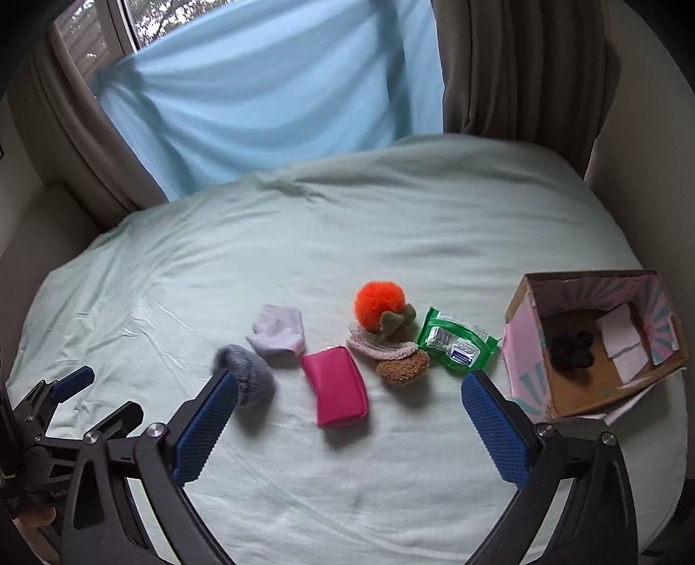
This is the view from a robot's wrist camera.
In a horizontally flipped copy of this photo, is the pink pouch to the right or left of the green wipes pack?
(A) right (B) left
A
If this photo were rotated 180 degrees, which side would the green wipes pack be on, right or left?
(A) left (B) right
A
